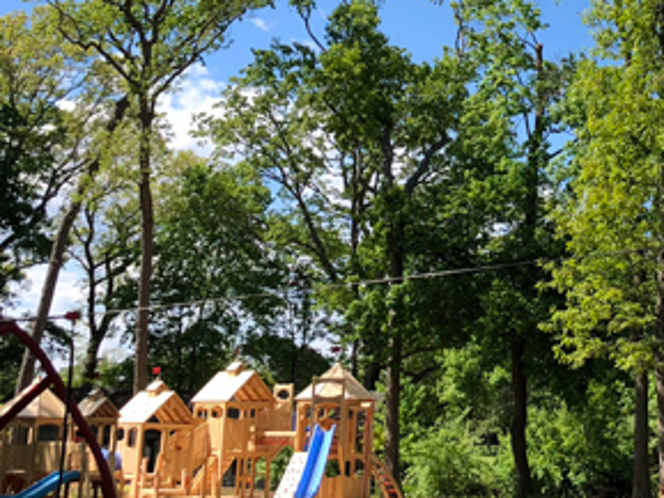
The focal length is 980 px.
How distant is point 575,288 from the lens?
18.1m

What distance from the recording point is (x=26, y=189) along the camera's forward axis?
3357cm

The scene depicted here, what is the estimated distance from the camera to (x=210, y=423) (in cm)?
2380

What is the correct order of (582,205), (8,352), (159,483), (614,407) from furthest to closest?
(8,352)
(614,407)
(159,483)
(582,205)

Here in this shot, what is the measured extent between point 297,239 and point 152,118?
5.09 metres

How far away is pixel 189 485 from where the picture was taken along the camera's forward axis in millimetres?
24059

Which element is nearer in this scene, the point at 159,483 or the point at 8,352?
the point at 159,483

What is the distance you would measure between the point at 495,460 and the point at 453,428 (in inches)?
62.9

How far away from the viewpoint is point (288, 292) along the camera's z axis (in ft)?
119

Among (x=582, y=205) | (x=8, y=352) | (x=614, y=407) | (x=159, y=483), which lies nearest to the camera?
(x=582, y=205)

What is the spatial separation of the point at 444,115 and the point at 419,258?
13.6 feet

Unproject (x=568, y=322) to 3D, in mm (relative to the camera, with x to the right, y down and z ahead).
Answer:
(4448, 1388, 18139)

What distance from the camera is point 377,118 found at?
86.2 ft

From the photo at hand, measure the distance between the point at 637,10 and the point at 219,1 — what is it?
43.3 ft

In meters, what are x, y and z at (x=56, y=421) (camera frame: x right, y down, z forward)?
(-5.94, 3.74, 22.62)

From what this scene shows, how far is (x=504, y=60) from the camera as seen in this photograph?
2540 centimetres

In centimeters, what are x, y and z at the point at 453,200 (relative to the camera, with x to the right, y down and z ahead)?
(322, -127, 2567)

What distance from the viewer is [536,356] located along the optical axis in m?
25.1

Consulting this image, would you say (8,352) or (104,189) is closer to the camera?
(104,189)

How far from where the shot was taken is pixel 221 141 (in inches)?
1053

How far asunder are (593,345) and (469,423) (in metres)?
13.3

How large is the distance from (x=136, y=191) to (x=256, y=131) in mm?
3701

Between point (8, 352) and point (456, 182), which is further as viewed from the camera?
point (8, 352)
